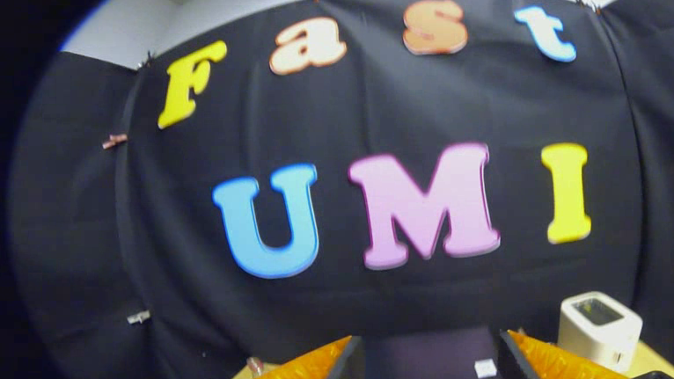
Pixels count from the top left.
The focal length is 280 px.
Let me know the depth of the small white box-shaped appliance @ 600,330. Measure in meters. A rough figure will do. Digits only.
0.29
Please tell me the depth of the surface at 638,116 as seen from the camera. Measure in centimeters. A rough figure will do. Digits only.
50
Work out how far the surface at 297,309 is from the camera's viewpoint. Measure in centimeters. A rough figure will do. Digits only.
79
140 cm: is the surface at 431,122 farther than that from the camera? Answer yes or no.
No
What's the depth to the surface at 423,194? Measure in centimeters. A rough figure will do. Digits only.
70
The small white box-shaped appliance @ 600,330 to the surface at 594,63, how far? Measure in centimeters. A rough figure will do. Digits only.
97
